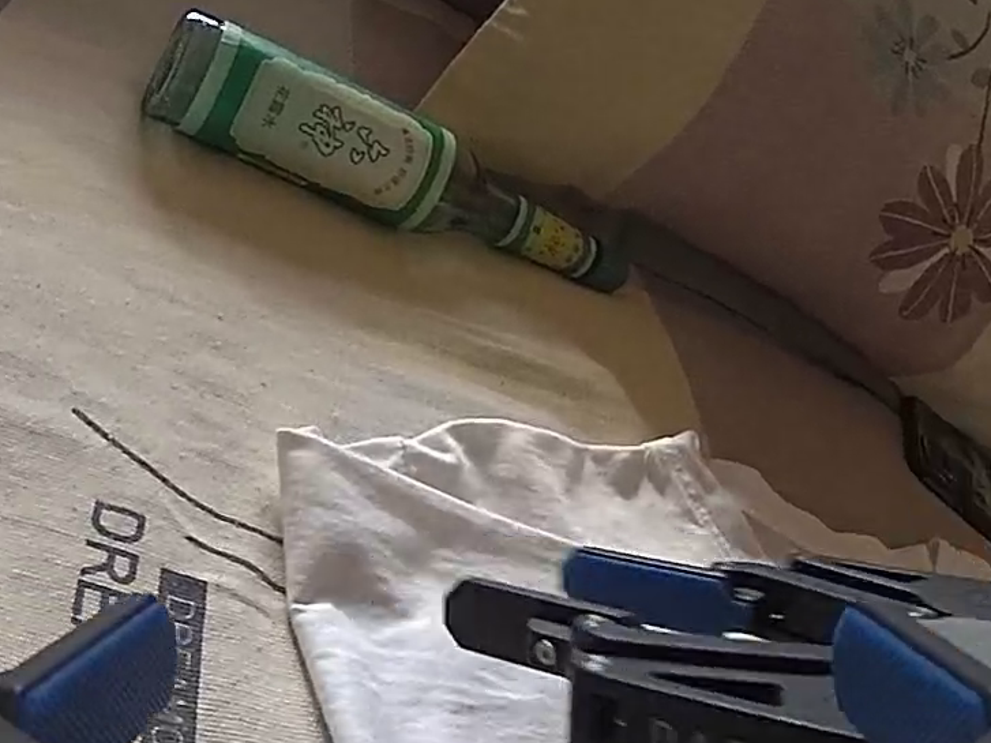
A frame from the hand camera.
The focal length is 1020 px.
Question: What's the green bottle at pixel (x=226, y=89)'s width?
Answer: 4.9 centimeters, roughly.

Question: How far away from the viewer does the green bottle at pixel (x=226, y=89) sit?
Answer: Roughly 38.3 centimeters.

